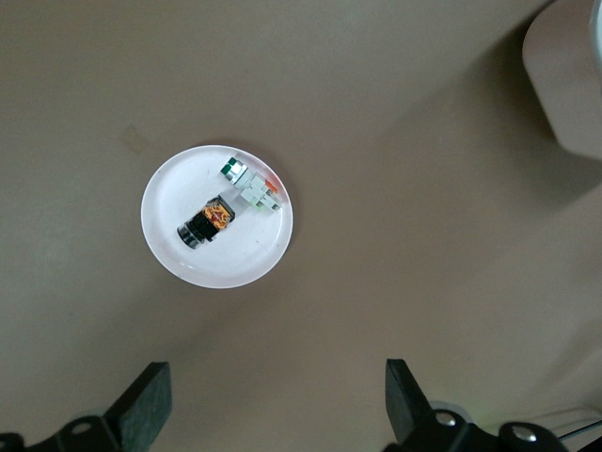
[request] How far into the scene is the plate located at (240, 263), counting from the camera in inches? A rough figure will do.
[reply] 19 inches.
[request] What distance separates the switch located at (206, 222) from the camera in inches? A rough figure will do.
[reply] 18 inches.
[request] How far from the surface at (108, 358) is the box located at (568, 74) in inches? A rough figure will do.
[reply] 26 inches.
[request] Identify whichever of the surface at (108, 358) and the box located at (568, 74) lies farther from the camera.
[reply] The surface at (108, 358).
